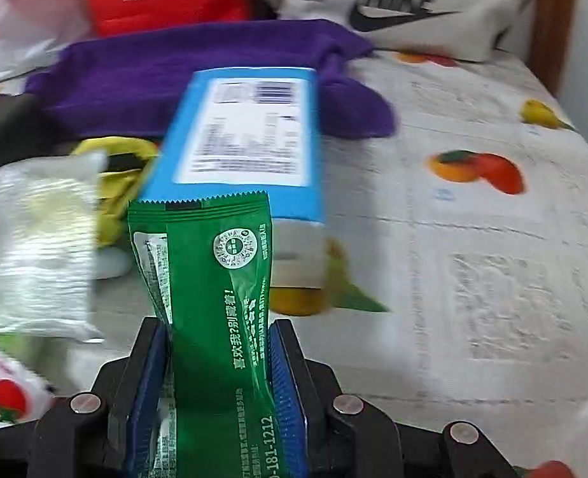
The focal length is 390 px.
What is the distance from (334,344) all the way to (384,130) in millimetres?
196

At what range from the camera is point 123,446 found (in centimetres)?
6.2

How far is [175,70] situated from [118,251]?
0.285 metres

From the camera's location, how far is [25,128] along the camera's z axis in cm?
26.7

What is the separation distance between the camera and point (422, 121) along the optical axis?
33.2 centimetres

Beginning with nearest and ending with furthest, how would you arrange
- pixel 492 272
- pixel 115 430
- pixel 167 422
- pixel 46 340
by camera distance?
pixel 115 430 → pixel 167 422 → pixel 46 340 → pixel 492 272

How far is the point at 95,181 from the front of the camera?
18.1 cm

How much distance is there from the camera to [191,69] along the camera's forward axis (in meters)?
0.407

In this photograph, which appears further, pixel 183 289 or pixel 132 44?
pixel 132 44

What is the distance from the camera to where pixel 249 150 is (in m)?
0.201

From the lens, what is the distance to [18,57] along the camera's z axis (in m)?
0.422

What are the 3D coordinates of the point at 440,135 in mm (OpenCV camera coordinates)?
(131, -88, 318)

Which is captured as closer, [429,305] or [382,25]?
[429,305]

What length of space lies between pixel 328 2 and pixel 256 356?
1.454 ft

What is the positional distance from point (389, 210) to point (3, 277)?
237 mm

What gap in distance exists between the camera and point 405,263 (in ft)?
0.735

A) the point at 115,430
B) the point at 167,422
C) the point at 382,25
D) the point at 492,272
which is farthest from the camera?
the point at 382,25

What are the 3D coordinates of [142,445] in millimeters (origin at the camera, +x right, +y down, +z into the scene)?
(-29, 43, 69)

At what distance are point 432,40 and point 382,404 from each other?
43.3cm

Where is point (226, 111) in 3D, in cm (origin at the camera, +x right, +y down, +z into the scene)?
(-4.0, -7.8, 22.8)

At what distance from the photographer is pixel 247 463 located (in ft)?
0.302

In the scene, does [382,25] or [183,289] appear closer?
[183,289]

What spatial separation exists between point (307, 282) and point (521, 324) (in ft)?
0.421
